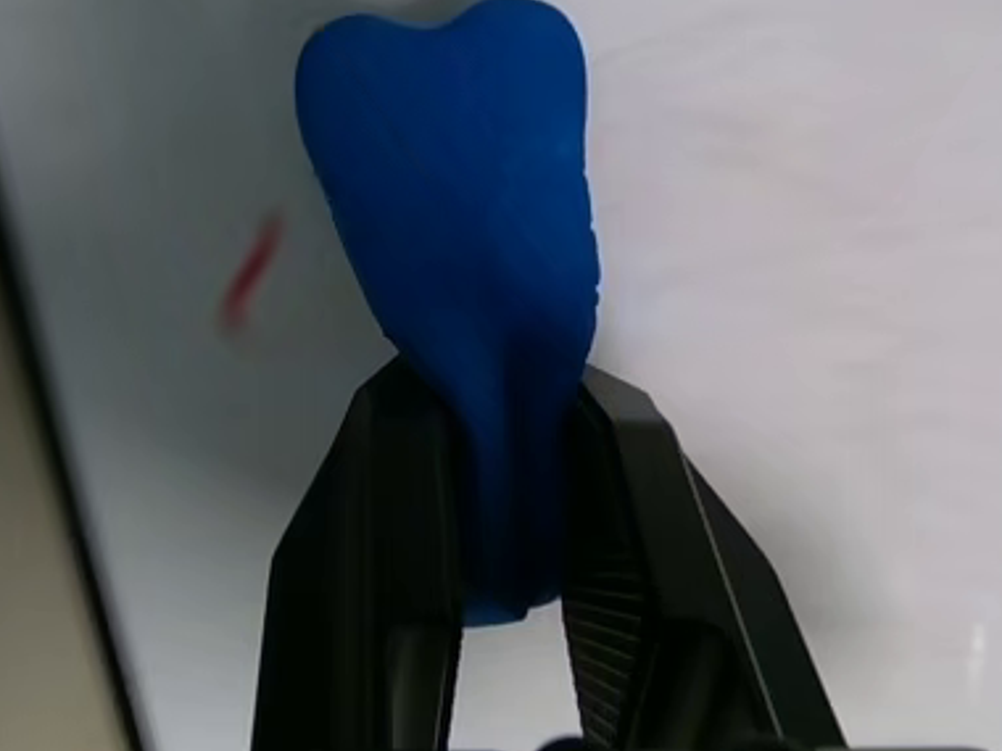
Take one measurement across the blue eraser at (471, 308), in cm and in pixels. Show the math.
True span ≈ 6.8 cm
Endpoints: (432, 26), (515, 619)
Span in the image = √((515 - 432)² + (619 - 26)²) = 599 px
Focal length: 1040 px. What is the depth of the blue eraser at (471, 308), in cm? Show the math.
Depth = focal length × true span / span in the image = 1040 × 6.8 / 599 = 11.8 cm
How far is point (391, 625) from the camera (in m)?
0.083
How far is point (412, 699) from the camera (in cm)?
8.5
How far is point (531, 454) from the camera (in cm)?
11.9
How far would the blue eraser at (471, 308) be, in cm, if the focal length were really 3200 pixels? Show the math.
Depth = focal length × true span / span in the image = 3200 × 6.8 / 599 = 36.3 cm
